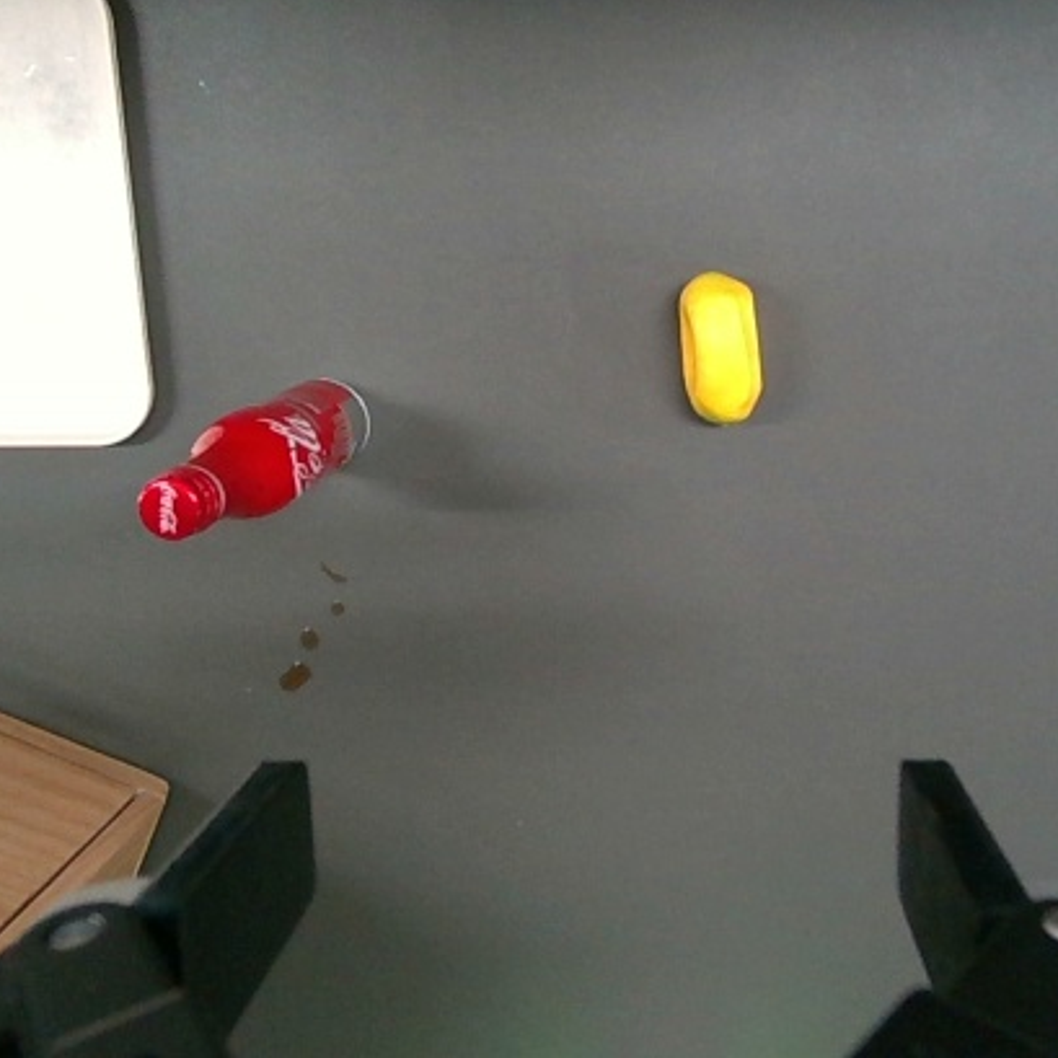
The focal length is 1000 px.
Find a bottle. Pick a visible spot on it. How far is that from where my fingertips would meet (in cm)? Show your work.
Where the fingertips would meet: pixel (593, 780), depth ≈ 15.5 cm
Bottle: pixel (267, 451), depth ≈ 46.1 cm
Ahead = object depth − fingertip depth = 46.1 − 15.5 = 30.6 cm
Right of the fingertips ≈ -17.0 cm
Down from the fingertips ≈ -4.7 cm
Distance = √(ahead² + right² + down²) = √(30.6² + (-17.0)² + (-4.7)²) = 35.3 cm
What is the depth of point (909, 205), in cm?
55.9
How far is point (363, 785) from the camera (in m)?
0.630
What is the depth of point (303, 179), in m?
0.557
